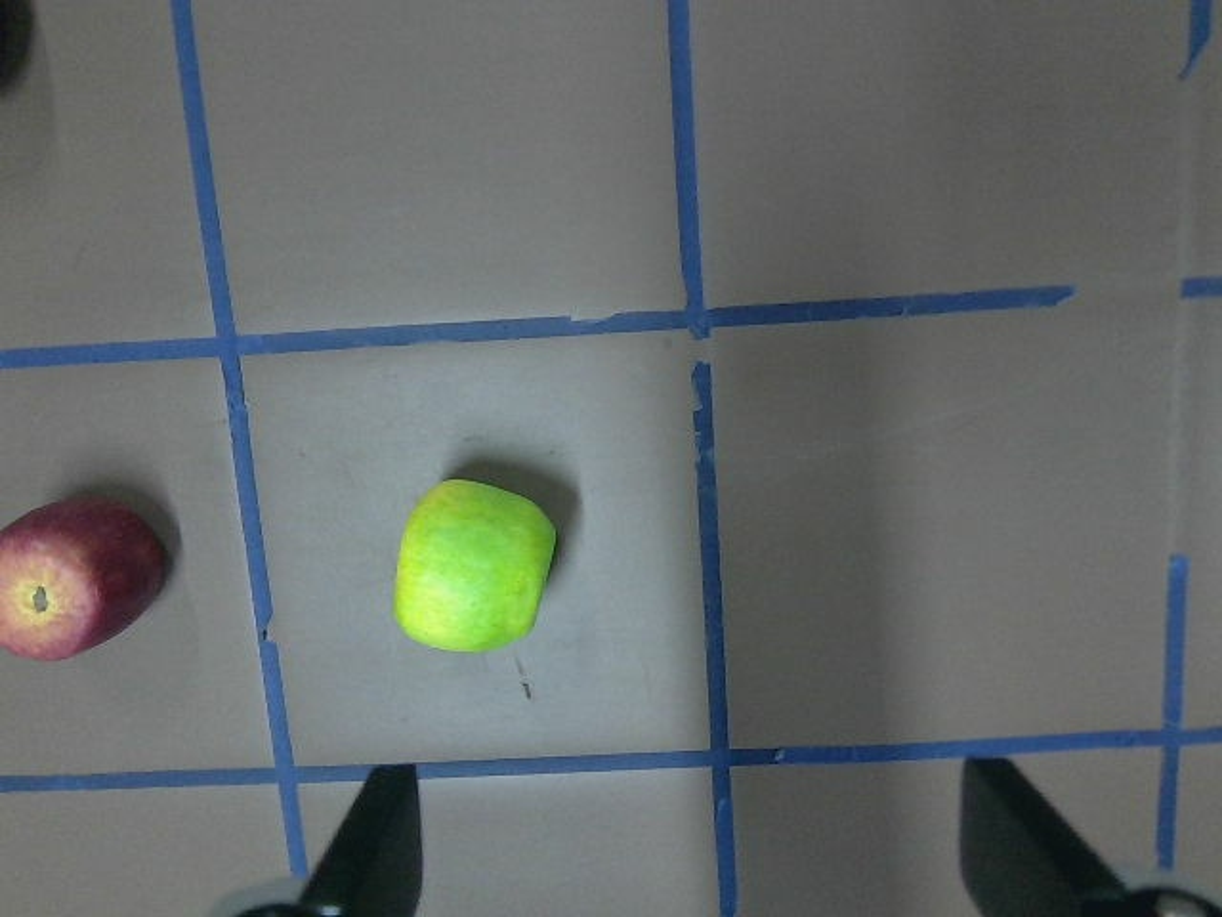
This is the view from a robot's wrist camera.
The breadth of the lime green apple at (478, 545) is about 65 millimetres.
